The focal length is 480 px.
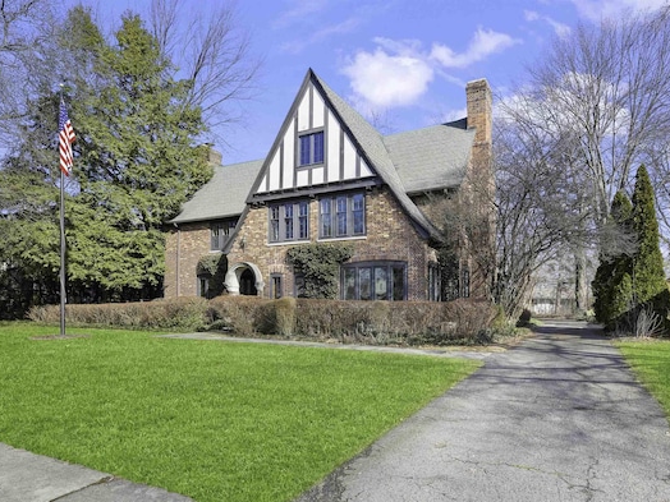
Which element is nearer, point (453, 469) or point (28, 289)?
point (453, 469)

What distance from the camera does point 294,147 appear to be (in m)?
20.0

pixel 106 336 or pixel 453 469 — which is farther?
pixel 106 336

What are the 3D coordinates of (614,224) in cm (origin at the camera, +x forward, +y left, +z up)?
(1522, -890, 85)

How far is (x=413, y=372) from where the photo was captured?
842cm

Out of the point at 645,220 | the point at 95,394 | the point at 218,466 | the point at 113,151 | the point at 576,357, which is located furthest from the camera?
the point at 113,151

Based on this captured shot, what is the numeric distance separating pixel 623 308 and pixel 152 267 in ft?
68.7

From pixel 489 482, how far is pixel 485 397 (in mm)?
3099

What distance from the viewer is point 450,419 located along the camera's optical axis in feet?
18.7

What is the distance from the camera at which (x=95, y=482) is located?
12.1 feet

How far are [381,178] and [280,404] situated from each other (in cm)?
1248

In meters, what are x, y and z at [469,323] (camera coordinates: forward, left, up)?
(12.31, -3.48, -1.88)

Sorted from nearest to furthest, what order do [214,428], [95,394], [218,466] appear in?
[218,466], [214,428], [95,394]

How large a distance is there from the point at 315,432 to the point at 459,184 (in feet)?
42.8

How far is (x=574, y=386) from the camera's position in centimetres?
762

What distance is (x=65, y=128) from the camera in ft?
46.6

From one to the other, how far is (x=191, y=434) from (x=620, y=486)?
12.7 ft

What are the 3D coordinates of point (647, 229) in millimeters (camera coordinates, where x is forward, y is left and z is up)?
(15821, -10342, 718)

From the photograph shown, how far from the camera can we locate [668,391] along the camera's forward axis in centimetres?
702

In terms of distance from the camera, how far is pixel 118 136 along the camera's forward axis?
2463 centimetres

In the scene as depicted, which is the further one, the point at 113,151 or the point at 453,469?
the point at 113,151

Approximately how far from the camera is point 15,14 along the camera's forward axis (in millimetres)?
15182

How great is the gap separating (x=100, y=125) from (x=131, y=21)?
23.1 feet
